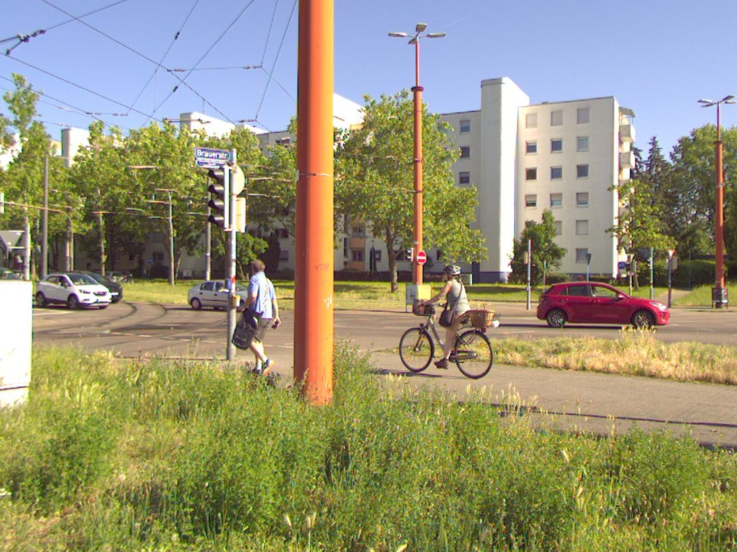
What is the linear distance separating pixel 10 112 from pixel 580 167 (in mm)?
55254

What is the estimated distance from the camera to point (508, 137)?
238ft

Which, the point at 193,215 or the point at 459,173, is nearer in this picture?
the point at 193,215

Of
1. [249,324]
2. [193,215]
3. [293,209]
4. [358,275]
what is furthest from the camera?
[358,275]

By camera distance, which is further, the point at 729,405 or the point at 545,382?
the point at 545,382

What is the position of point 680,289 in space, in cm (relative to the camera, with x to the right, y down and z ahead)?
(2407, 100, 5380)

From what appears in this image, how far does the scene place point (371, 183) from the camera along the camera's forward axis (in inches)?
1999

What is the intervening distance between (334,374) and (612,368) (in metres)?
5.74

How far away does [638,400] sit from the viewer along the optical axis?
27.2 ft

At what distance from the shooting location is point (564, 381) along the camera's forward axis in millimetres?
9712

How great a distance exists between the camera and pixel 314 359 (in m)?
7.57

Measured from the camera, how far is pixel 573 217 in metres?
71.5

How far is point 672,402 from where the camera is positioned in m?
8.31

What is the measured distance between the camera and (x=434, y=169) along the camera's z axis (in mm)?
62542

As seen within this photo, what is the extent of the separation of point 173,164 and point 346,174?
13497 millimetres

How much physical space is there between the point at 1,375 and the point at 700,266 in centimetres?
7047

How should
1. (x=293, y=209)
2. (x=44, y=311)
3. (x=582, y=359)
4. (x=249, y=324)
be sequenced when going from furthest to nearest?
(x=44, y=311)
(x=582, y=359)
(x=249, y=324)
(x=293, y=209)

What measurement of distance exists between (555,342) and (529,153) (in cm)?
6379

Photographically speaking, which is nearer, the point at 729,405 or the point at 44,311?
the point at 729,405

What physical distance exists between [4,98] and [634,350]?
44.3 meters

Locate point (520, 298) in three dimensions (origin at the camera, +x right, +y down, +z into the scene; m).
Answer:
(4.97, 0.70, 22.68)

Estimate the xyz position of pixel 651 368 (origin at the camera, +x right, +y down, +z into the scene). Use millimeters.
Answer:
(4492, 1416, 11089)

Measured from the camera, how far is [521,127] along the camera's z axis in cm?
7378
